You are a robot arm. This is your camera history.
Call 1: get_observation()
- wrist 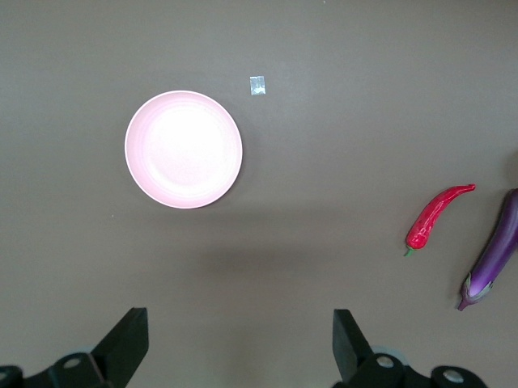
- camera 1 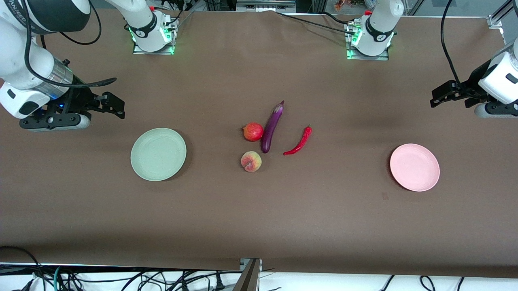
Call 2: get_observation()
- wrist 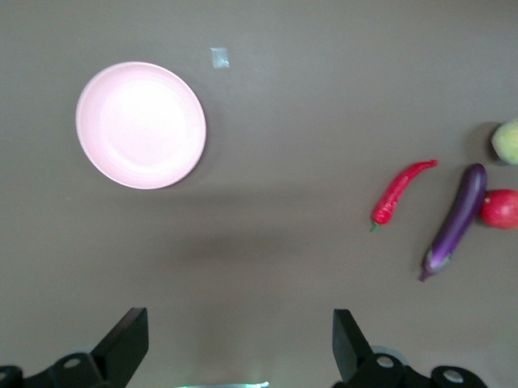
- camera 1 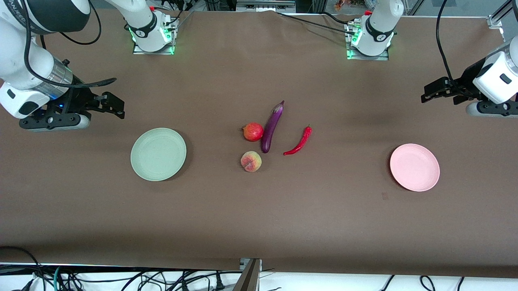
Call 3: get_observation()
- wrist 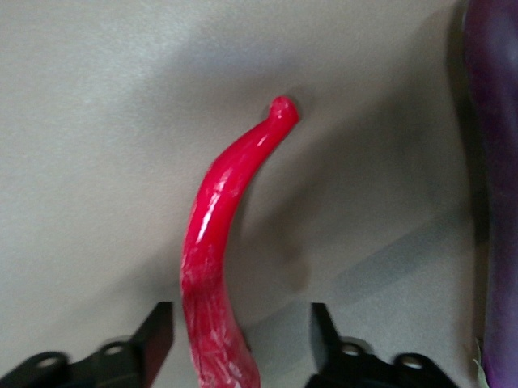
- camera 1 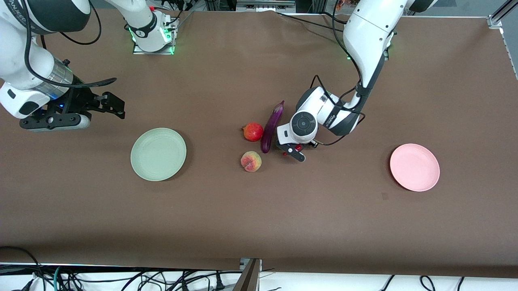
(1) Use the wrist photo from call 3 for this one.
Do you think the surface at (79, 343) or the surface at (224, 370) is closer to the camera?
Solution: the surface at (224, 370)
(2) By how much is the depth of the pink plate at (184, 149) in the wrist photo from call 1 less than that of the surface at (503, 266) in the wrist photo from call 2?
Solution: 0.111 metres
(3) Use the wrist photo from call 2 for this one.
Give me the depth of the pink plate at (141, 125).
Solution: approx. 0.512 metres
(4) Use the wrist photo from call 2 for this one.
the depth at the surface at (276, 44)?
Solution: approx. 0.511 metres
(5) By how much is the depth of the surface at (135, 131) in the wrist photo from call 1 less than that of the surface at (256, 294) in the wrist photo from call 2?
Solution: 0.088 metres
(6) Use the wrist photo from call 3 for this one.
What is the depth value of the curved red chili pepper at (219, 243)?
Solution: approx. 0.127 metres
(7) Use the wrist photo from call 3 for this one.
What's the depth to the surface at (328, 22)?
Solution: approx. 0.116 metres
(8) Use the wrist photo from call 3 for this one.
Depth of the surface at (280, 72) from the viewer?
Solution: approx. 0.122 metres
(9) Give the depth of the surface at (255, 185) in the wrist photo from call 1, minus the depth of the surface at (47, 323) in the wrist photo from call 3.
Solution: 0.404 metres
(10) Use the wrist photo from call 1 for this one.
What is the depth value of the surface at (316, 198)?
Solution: approx. 0.571 metres
